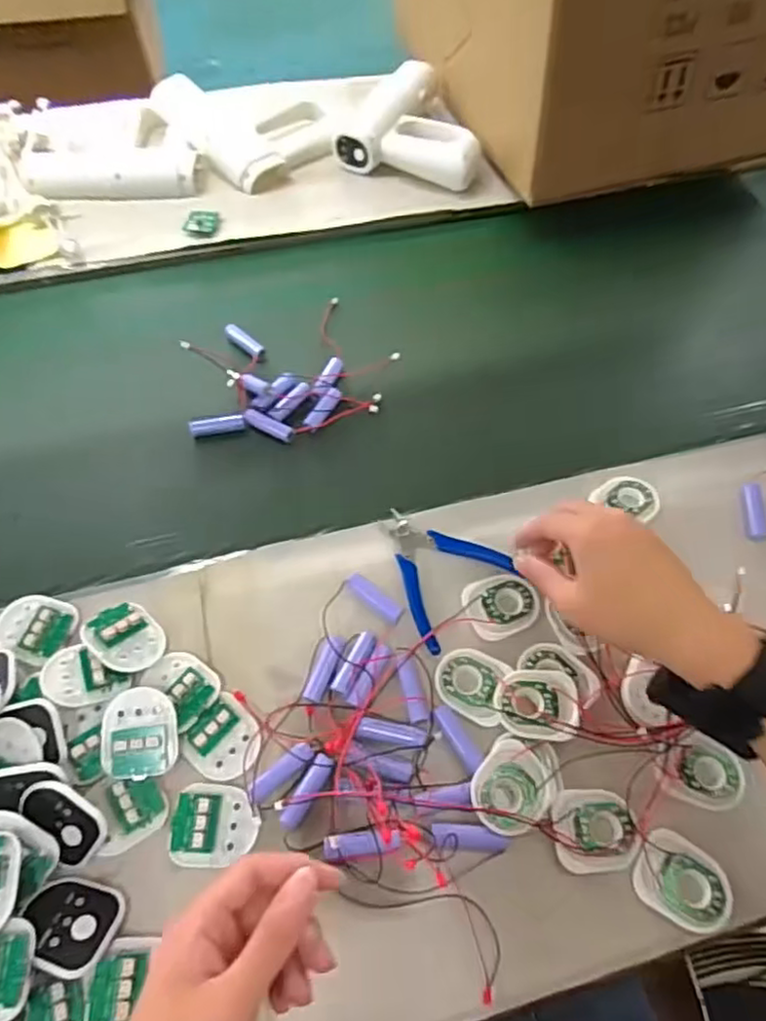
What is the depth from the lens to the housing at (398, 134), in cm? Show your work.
Edge pixels: (333, 144), (480, 145)
Real size across the view: about 19.1 cm
Size in the image = sqrt((480 - 333)^2 + (145 - 144)^2) = 147 px
Focal length: about 660 px
Depth = focal length * real size / size in the image = 660 * 19.1 / 147 = 85.8 cm
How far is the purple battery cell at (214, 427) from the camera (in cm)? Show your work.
Edge pixels: (189, 431), (245, 422)
Real size across the view: about 5.5 cm
Size in the image = sqrt((245 - 189)^2 + (431 - 422)^2) = 57 px
Depth = focal length * real size / size in the image = 660 * 5.5 / 57 = 63.7 cm
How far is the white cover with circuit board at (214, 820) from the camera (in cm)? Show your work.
Edge pixels: (169, 824), (260, 824)
Real size across the view: about 6.1 cm
Size in the image = 260 - 169 = 91 px
Depth = focal length * real size / size in the image = 660 * 6.1 / 91 = 44.2 cm
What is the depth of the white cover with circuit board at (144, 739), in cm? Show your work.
Edge pixels: (139, 686), (139, 780)
Real size across the view: about 6.5 cm
Size in the image = 780 - 686 = 94 px
Depth = focal length * real size / size in the image = 660 * 6.5 / 94 = 45.6 cm
